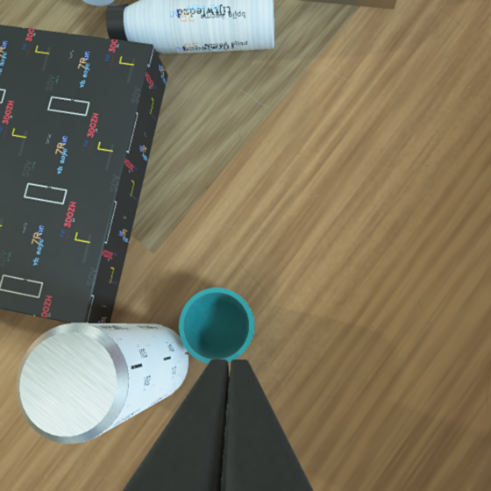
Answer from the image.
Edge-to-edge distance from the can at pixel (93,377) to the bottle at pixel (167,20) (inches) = 8.1
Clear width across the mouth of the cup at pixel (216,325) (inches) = 1.7
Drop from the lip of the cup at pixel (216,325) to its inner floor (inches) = 1.3
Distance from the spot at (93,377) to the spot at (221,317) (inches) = 5.5
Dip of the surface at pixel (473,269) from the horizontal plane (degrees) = 0
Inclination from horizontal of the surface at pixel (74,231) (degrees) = 0
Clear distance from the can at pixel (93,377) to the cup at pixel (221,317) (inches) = 0.2
